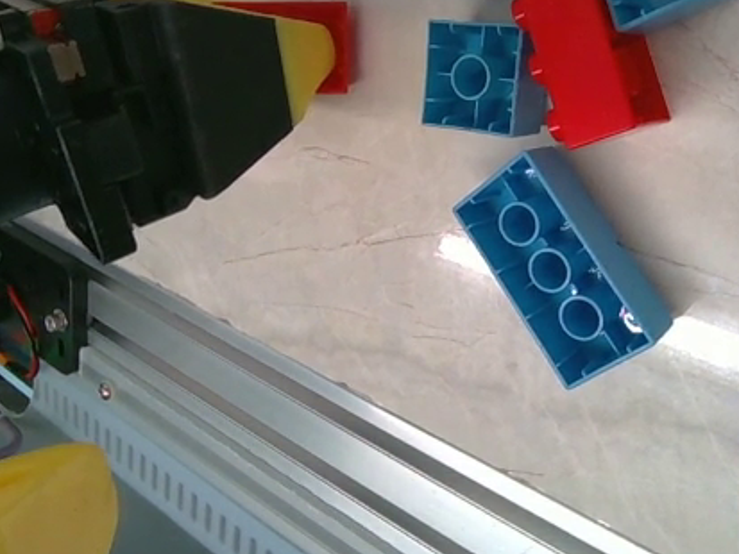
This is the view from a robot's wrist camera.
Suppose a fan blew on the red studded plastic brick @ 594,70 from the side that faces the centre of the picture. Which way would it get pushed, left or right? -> right
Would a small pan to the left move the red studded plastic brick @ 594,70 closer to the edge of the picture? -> yes
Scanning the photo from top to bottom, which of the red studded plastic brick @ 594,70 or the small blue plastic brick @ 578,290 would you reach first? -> the red studded plastic brick
